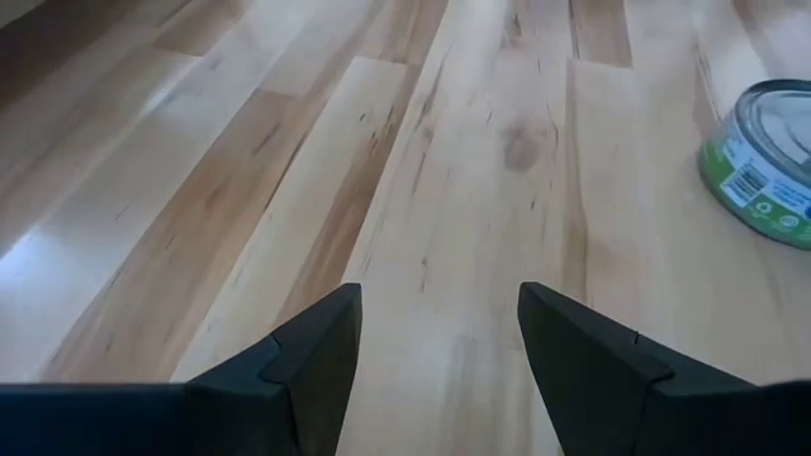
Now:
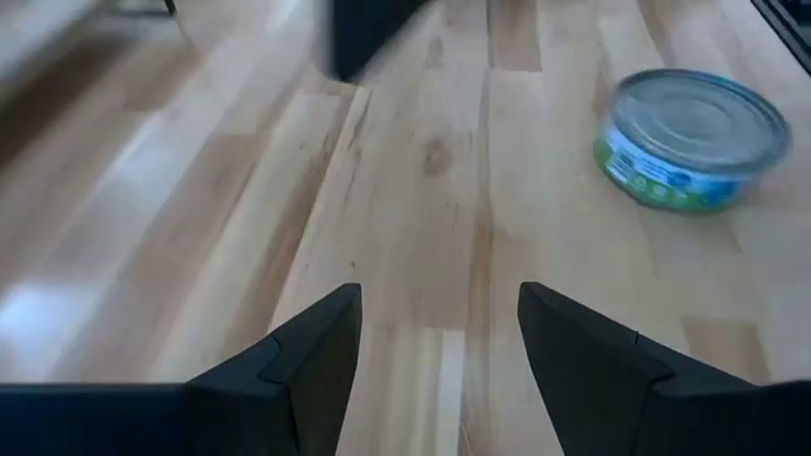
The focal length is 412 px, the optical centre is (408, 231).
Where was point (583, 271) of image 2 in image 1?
[694, 305]
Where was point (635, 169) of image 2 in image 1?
[762, 192]
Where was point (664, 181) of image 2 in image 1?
[800, 211]
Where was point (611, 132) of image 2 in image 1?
[733, 145]
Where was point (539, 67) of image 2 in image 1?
[629, 63]
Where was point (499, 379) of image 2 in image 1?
hidden
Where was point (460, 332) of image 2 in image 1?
hidden
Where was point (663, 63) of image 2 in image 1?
[768, 73]
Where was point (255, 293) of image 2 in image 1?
[306, 284]
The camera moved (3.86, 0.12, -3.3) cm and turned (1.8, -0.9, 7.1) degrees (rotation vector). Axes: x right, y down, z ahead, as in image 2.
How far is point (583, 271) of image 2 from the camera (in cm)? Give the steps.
Match in image 1: (694, 305)
Lens distortion: small
Without the rotation = (694, 305) rotated by (-1.8, 0.9, -7.1) degrees = (713, 282)
Parallax in x = 713 - 583 = 130 px
Pixels from centre = 713 - 408 = 305 px
Depth = (focal length * move right - pixels from centre * move ahead) / parallax = (412 * 3.86 - 305 * (-3.3)) / 130 = (1590.32 - (-1006.5)) / 130 = 2596.82 / 130 = 20.0 cm
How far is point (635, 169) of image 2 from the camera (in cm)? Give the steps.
Match in image 1: (762, 192)
Lens distortion: small
Without the rotation = (762, 192) rotated by (-1.8, 0.9, -7.1) degrees = (765, 160)
Parallax in x = 765 - 635 = 130 px
Pixels from centre = 765 - 408 = 357 px
Depth = (focal length * move right - pixels from centre * move ahead) / parallax = (412 * 3.86 - 357 * (-3.3)) / 130 = (1590.32 - (-1178.1)) / 130 = 2768.42 / 130 = 21.3 cm
